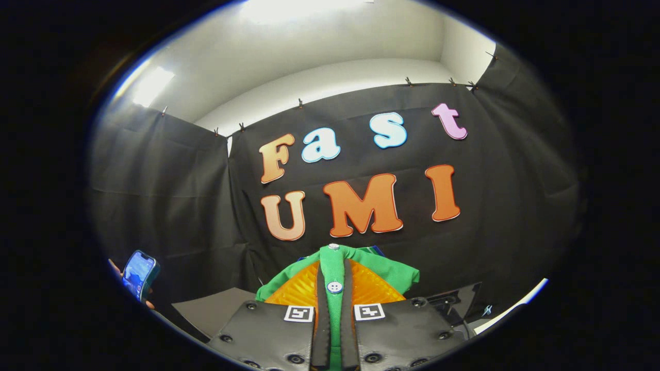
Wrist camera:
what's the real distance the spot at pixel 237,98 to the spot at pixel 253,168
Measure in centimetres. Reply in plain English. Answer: Measured in 3D, the distance from the spot at pixel 237,98 to the spot at pixel 253,168 is 175.1 cm.
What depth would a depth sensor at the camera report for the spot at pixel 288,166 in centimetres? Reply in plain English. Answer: From the viewpoint of this photo, the spot at pixel 288,166 is 100.0 cm away.
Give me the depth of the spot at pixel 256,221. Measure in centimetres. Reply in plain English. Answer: From the viewpoint of this photo, the spot at pixel 256,221 is 103.8 cm away.
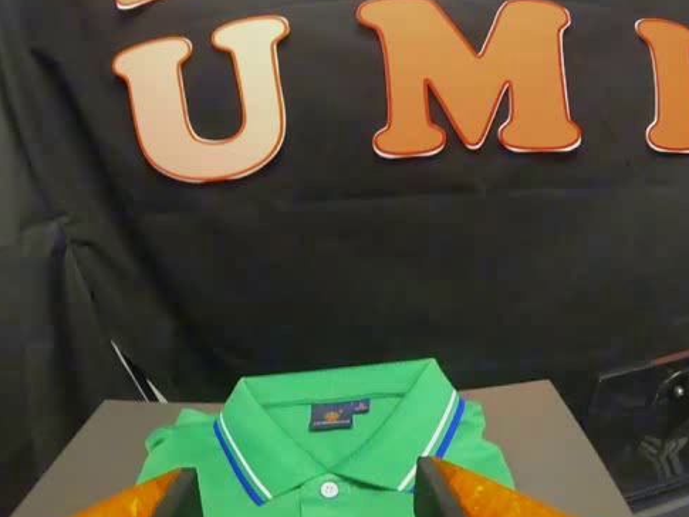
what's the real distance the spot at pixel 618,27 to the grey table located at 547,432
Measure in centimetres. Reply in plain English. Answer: Measured in 3D, the distance from the spot at pixel 618,27 to the grey table located at 547,432 is 83.2 cm.
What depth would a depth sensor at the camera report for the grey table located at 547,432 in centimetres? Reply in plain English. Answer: From the viewpoint of this photo, the grey table located at 547,432 is 28.0 cm away.
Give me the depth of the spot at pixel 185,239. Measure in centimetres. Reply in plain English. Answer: From the viewpoint of this photo, the spot at pixel 185,239 is 85.8 cm away.
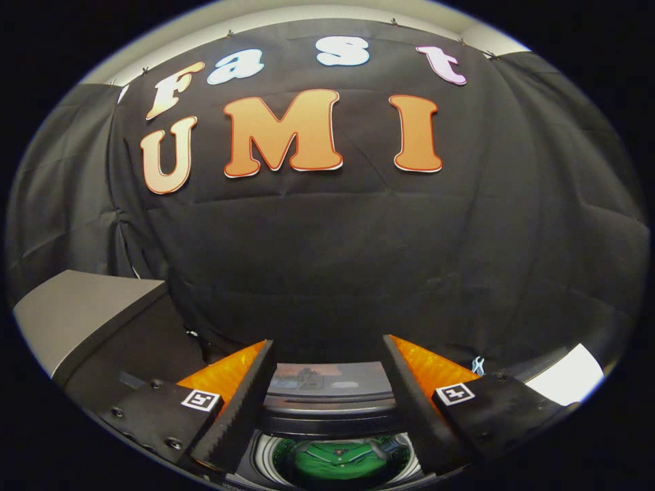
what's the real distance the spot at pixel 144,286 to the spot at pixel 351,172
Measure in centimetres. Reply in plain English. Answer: Measured in 3D, the distance from the spot at pixel 144,286 to the spot at pixel 351,172 is 61.4 cm.
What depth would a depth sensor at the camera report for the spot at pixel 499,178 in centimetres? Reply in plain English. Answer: From the viewpoint of this photo, the spot at pixel 499,178 is 58.0 cm away.
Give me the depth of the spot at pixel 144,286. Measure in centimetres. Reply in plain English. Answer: From the viewpoint of this photo, the spot at pixel 144,286 is 20.8 cm away.
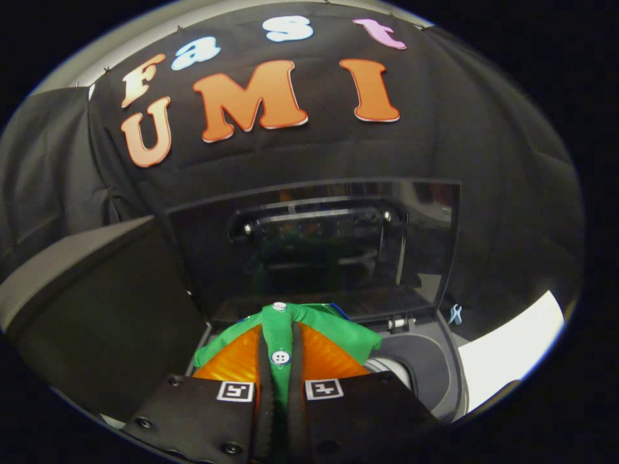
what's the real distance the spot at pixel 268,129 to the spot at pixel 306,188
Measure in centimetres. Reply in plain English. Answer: Measured in 3D, the distance from the spot at pixel 268,129 to the spot at pixel 306,188 is 51.0 cm.
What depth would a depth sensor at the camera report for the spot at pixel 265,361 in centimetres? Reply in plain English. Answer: From the viewpoint of this photo, the spot at pixel 265,361 is 8.9 cm away.
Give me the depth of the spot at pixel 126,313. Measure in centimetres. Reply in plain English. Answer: From the viewpoint of this photo, the spot at pixel 126,313 is 18.9 cm away.
